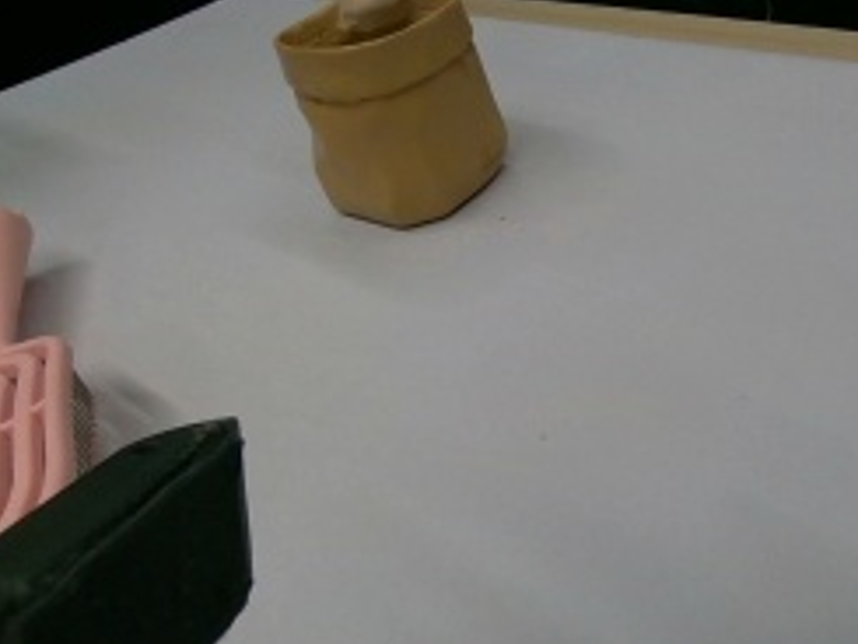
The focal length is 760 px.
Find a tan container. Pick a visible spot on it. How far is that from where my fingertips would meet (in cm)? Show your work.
Where the fingertips would meet: at (601, 443), depth ≈ 11.2 cm
Tan container: at (397, 99), depth ≈ 28.4 cm
Ahead = object depth - fingertip depth = 28.4 - 11.2 = 17.2 cm
Right of the fingertips ≈ -6.2 cm
Down from the fingertips ≈ -11.6 cm
Total distance = sqrt(ahead^2 + right^2 + down^2) = sqrt(17.2^2 + (-6.2)^2 + (-11.6)^2) = 21.7 cm
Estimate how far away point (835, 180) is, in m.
0.303
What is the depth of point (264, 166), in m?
0.389
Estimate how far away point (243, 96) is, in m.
0.462
